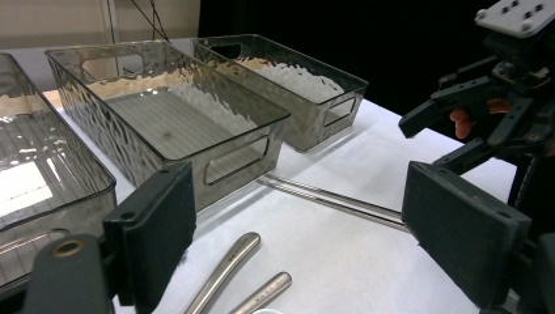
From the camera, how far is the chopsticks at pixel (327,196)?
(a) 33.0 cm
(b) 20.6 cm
a
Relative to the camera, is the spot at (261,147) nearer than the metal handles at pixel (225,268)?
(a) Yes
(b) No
b
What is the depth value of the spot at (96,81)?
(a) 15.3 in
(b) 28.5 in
a
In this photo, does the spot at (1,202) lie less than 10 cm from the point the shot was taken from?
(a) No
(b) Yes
a
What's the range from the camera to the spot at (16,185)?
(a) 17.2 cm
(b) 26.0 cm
b
